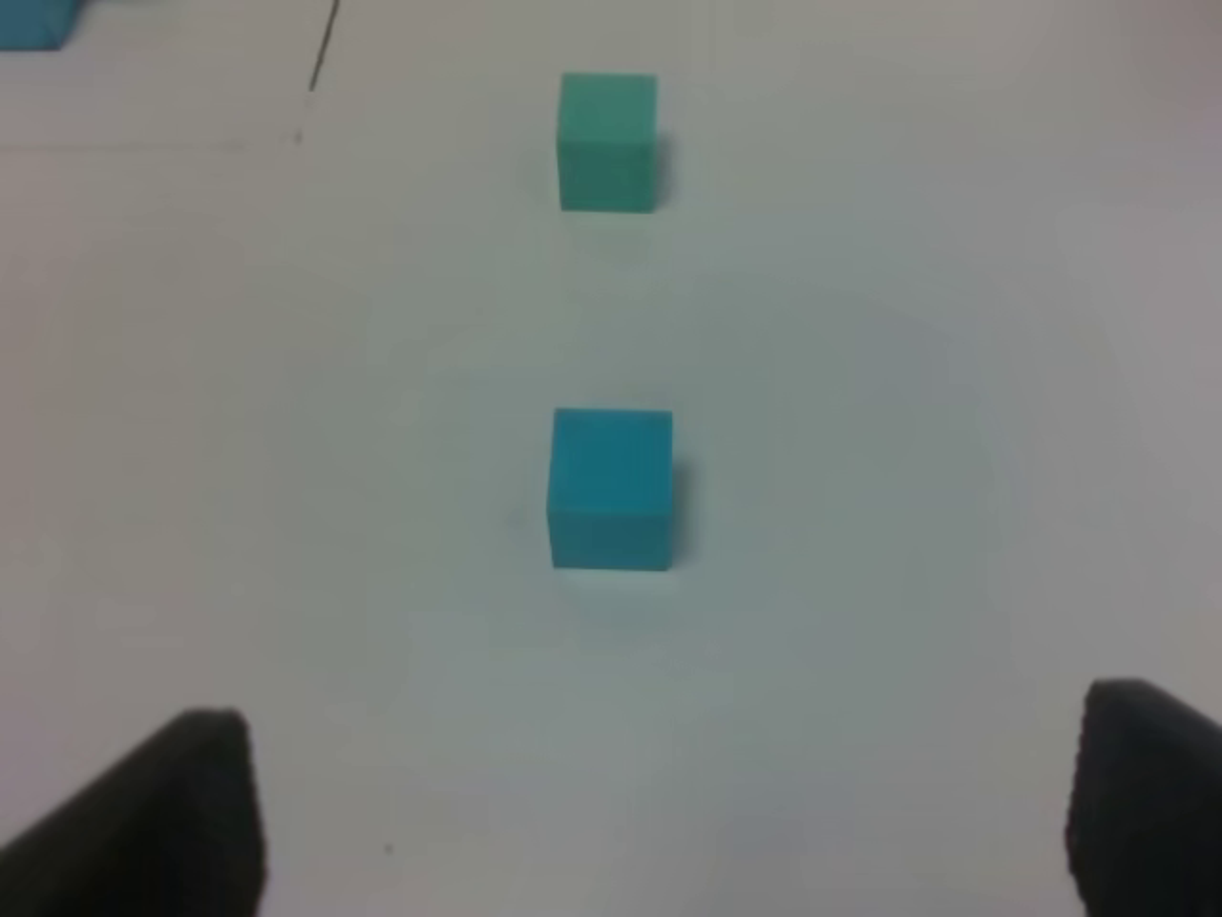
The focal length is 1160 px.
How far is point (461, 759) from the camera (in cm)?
36.4
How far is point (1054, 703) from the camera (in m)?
0.377
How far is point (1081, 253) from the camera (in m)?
0.495
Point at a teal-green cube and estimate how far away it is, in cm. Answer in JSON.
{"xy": [608, 109], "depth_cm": 48.4}
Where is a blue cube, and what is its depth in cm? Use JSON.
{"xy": [608, 488], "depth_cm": 37.5}
